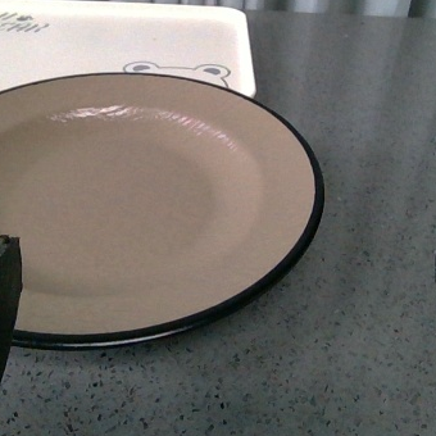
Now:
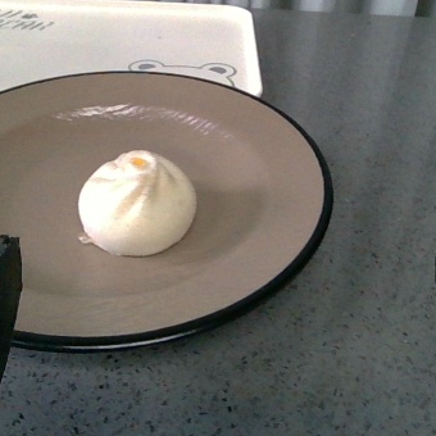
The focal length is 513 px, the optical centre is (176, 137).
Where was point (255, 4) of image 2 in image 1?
[250, 5]
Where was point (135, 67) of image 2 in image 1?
[130, 68]
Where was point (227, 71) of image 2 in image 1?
[221, 72]
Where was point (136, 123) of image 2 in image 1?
[130, 124]
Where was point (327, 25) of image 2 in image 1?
[321, 25]
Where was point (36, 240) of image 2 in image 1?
[30, 240]
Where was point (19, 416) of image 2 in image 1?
[14, 414]
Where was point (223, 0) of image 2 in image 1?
[218, 2]
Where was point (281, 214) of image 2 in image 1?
[273, 213]
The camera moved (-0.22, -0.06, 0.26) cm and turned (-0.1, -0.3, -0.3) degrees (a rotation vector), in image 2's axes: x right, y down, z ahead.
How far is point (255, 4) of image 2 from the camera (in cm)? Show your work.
In image 1: (250, 5)
Lens distortion: small
With the camera's turn undone = (250, 5) rotated by (0.1, 0.3, 0.3) degrees = (253, 4)
Disparity in x = 253 - 255 = -2 px, too small to triangulate
Estimated depth ≈ 69.1 cm
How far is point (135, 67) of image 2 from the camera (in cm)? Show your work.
In image 1: (130, 68)
Lens distortion: small
With the camera's turn undone = (130, 68) rotated by (0.1, 0.3, 0.3) degrees = (133, 67)
Disparity in x = 133 - 135 = -2 px, too small to triangulate
Estimated depth ≈ 49.9 cm
